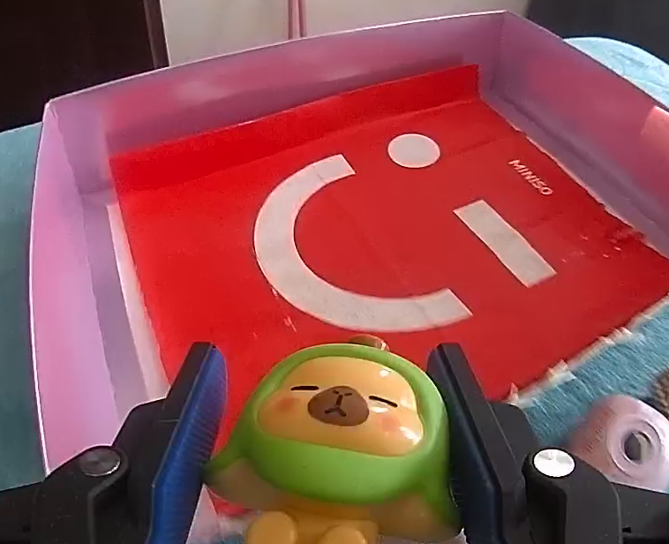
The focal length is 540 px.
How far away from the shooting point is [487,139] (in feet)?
1.09

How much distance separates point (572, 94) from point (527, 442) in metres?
0.29

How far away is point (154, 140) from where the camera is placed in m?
0.29

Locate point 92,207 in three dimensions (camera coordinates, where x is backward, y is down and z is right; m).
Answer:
(-0.291, -0.035, -0.139)

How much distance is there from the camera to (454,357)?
104 millimetres

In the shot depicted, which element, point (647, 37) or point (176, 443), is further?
point (647, 37)

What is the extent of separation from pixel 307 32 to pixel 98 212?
1.12 m

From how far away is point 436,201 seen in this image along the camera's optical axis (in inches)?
11.71

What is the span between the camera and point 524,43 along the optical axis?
333 mm

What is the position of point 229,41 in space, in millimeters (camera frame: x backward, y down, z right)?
(-1215, -554, -253)

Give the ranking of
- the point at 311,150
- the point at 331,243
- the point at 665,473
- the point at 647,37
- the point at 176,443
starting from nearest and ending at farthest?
1. the point at 176,443
2. the point at 665,473
3. the point at 331,243
4. the point at 311,150
5. the point at 647,37

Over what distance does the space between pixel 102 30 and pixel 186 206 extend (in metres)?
0.73

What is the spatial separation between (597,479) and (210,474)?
6.5 cm

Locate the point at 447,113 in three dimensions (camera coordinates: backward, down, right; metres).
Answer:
(-0.349, -0.105, 0.076)

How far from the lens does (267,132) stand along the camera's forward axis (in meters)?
0.31

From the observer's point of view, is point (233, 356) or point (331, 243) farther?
point (331, 243)

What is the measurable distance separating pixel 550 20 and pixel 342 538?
1.62 m

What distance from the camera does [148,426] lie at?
8.6 centimetres

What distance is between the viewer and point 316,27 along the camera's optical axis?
1.26m

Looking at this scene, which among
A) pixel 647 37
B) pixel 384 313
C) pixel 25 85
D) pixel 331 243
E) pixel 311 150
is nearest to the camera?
pixel 384 313

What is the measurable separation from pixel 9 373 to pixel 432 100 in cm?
30.1

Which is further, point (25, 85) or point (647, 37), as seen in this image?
point (647, 37)

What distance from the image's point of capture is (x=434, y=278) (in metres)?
0.26
